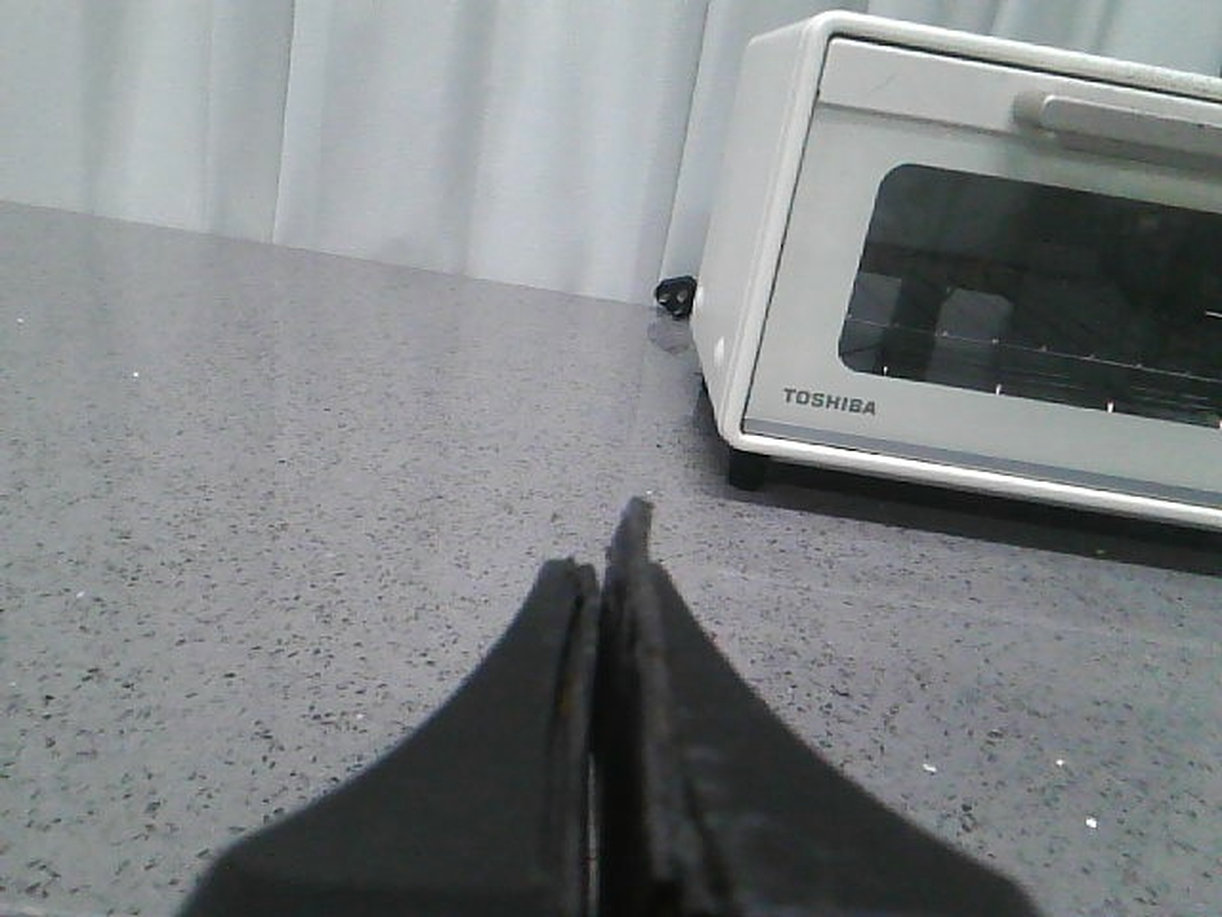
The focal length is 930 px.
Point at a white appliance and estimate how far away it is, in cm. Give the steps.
Location: (1033, 258)
Edge pixels: (950, 487), (990, 39)
Span in the image = √((990 − 950)² + (487 − 39)²) = 450 px
Actual span ≈ 17.6 cm
Depth = focal length × actual span / span in the image = 930 × 17.6 / 450 = 36.4 cm
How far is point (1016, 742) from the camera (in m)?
0.284
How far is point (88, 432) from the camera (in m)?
0.387
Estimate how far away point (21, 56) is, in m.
0.709
